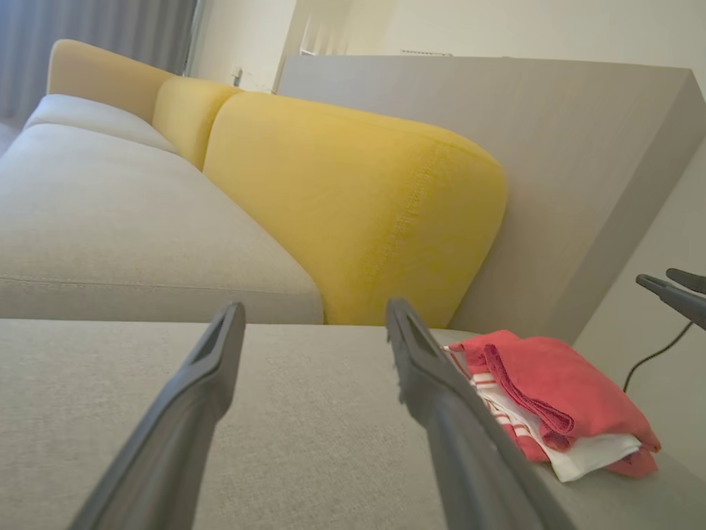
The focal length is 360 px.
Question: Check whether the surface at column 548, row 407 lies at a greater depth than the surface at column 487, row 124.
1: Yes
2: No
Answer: 2

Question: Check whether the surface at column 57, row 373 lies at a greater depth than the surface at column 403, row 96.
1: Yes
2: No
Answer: 2

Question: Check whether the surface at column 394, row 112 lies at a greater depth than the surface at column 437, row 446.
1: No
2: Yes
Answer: 2

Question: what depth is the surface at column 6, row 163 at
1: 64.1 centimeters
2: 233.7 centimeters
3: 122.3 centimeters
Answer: 1

